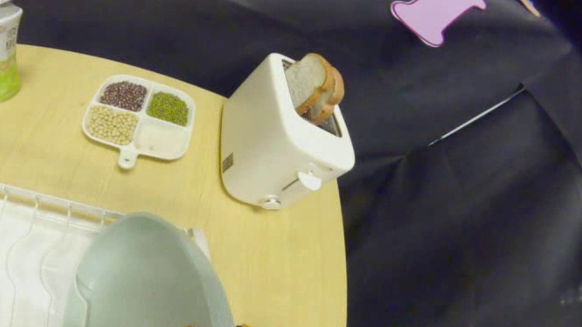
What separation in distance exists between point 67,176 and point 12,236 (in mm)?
115

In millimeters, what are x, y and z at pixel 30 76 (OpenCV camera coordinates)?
(-414, -216, 307)

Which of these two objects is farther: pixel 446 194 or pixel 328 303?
pixel 446 194

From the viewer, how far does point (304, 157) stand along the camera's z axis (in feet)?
1.147

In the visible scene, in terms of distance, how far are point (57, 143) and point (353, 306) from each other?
90.6cm

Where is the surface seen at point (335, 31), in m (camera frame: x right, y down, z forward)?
(0.116, -0.328, 0.534)

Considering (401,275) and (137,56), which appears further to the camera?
(401,275)

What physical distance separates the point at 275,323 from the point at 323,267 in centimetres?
16.3

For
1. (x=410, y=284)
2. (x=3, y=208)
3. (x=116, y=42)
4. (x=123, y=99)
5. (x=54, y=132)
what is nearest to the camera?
(x=3, y=208)

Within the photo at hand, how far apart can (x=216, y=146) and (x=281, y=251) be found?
0.765 feet

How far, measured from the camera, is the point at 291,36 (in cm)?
53.6

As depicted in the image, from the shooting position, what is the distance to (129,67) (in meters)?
0.467

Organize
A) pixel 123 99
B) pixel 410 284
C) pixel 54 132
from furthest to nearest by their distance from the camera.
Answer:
pixel 410 284
pixel 123 99
pixel 54 132

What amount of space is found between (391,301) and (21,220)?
87.5cm

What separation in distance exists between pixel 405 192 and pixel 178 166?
70.7 cm

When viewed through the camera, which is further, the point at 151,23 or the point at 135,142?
the point at 151,23

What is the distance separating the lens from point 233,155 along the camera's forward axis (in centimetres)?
40.5

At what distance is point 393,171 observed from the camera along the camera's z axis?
91.5 cm

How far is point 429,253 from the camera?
27.36 inches

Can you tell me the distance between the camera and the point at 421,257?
705 millimetres

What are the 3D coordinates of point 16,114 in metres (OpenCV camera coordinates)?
(-0.385, -0.121, 0.261)

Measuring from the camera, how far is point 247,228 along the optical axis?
42.2 cm

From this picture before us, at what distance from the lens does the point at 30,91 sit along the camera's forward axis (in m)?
0.294
